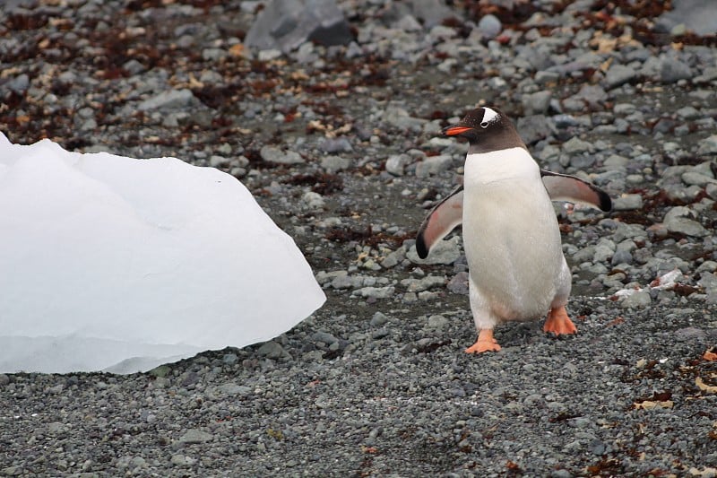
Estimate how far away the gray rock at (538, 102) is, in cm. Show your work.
Opposite edges: (522, 100), (551, 100)
Physical size ≈ 27.5 cm
Size in the image = 551 - 522 = 29 px
Focal length ≈ 2150 px
Distance from the camera = focal length * physical size / size in the image = 2150 * 27.5 / 29 = 2038.8 cm
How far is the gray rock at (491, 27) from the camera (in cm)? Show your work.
Opposite edges: (477, 26), (502, 26)
Physical size ≈ 28.9 cm
Size in the image = 502 - 477 = 25 px
Distance from the camera = focal length * physical size / size in the image = 2150 * 28.9 / 25 = 2485.4 cm
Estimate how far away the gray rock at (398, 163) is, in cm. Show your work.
Opposite edges: (385, 163), (410, 163)
Physical size ≈ 22.5 cm
Size in the image = 410 - 385 = 25 px
Distance from the camera = focal length * physical size / size in the image = 2150 * 22.5 / 25 = 1935.0 cm
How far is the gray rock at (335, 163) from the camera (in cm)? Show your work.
Opposite edges: (320, 164), (349, 164)
Physical size ≈ 26.3 cm
Size in the image = 349 - 320 = 29 px
Distance from the camera = focal length * physical size / size in the image = 2150 * 26.3 / 29 = 1949.8 cm
